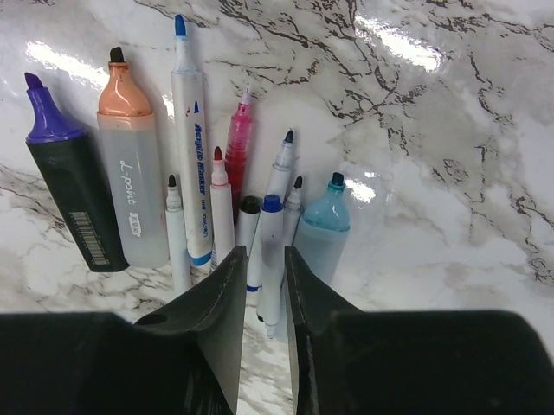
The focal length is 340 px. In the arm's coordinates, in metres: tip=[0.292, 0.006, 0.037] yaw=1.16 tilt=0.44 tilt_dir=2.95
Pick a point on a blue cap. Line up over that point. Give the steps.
Blue cap: at (272, 205)
Spot straight below the gripper: (269, 237)
Offset right in the image ~ 0.002 m
Offset up in the image ~ 0.018 m
Image right, in the arm's axes = (cos(yaw), sin(yaw)) = (cos(1.16), sin(1.16)) = (0.399, 0.917)
Image up, in the arm's axes = (-sin(yaw), cos(yaw)) = (-0.917, 0.399)
Move = offset right * image right + offset up * image up = 0.002 * (0.399, 0.917) + 0.018 * (-0.917, 0.399) = (-0.016, 0.009) m
New position = tip + move = (0.292, 0.006) + (-0.016, 0.009) = (0.276, 0.015) m
Length of the move = sqrt((-0.016)**2 + 0.009**2) = 0.018 m
Lined up already (within 0.02 m)? 0.018 < 0.02, so yes
